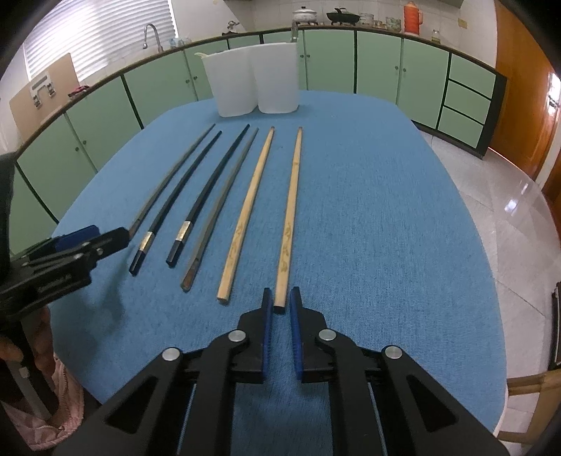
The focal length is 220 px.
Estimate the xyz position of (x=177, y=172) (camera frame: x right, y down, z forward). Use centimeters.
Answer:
(-12.6, -8.1, 23.3)

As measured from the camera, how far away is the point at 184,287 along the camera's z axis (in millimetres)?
135

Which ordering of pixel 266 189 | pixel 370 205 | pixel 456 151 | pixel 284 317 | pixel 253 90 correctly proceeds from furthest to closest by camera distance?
pixel 456 151 → pixel 253 90 → pixel 266 189 → pixel 370 205 → pixel 284 317

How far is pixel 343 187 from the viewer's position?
0.604 feet

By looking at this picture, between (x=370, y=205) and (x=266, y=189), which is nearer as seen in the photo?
(x=370, y=205)

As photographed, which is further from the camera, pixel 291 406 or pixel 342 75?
pixel 342 75

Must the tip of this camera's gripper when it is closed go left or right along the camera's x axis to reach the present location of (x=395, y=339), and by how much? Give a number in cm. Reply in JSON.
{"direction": "right", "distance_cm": 6.6}

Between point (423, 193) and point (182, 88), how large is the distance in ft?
5.552

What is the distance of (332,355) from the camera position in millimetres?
67

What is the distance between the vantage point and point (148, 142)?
1.074ft

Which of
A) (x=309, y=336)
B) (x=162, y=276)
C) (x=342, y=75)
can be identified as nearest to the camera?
(x=309, y=336)

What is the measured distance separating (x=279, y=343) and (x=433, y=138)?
1826 millimetres

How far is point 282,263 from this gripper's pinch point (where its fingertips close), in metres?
0.023

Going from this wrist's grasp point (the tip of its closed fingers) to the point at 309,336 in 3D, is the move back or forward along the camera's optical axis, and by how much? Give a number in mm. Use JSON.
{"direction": "back", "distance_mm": 52}

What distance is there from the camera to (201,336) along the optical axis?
4.58 inches

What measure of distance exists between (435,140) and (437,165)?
157.8 cm

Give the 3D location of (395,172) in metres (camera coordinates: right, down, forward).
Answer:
(0.120, -0.070, 0.195)

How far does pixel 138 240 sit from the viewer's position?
0.564ft

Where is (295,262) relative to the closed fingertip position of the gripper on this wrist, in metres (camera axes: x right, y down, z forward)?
(0.008, -0.021, 0.014)

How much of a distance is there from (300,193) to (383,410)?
16.8 cm

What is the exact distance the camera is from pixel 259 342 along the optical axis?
74 mm

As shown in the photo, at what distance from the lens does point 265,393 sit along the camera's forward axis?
9.4 cm

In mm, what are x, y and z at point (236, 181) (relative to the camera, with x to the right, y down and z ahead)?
(-44, -56, 204)

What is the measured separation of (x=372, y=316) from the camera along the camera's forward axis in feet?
0.376

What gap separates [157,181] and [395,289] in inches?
10.63

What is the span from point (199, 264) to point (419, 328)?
15.6cm

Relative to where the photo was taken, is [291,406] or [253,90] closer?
[291,406]
